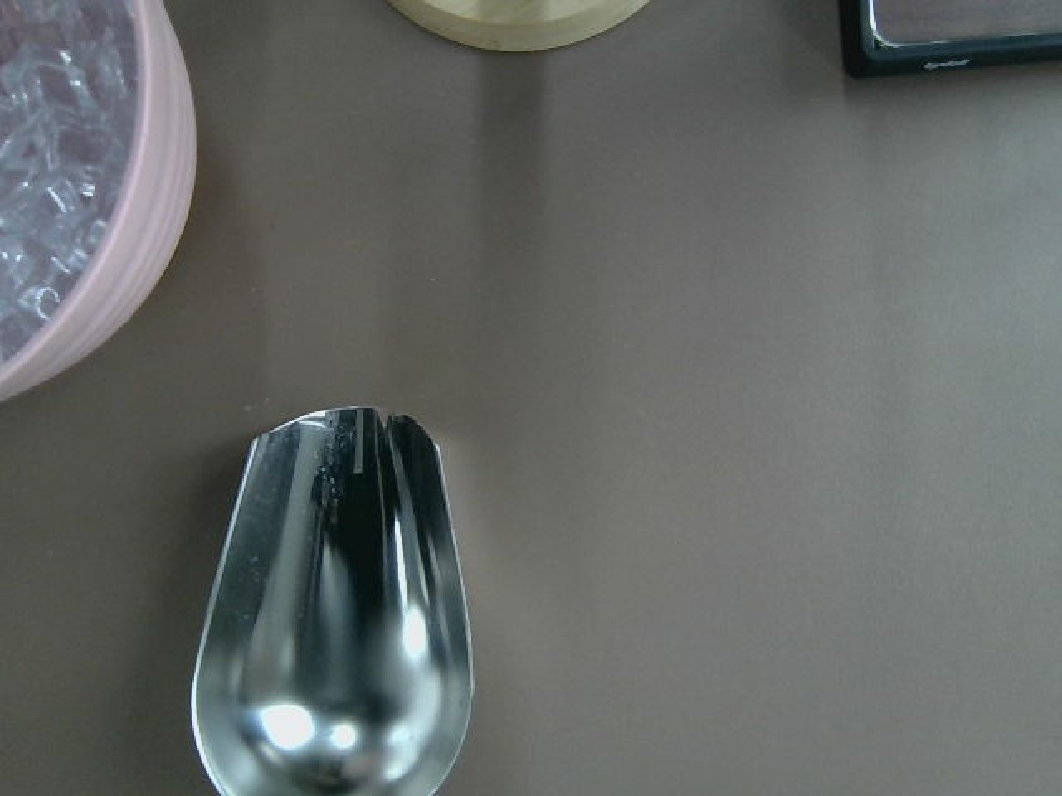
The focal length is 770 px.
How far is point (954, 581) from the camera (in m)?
0.294
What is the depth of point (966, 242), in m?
0.293
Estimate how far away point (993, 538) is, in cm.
29.3
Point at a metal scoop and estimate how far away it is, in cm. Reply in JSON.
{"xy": [334, 684], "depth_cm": 27.7}
